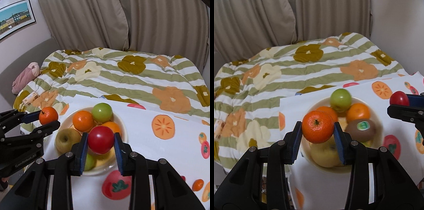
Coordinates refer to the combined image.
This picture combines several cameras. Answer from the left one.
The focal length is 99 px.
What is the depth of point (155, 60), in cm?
75.8
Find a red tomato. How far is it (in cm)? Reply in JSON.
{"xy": [101, 139], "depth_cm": 9.8}
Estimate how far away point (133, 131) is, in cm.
26.4
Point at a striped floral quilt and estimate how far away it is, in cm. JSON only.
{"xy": [124, 77], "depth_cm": 69.9}
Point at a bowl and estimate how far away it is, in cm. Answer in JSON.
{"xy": [123, 126], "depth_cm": 24.3}
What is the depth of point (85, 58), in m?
1.07
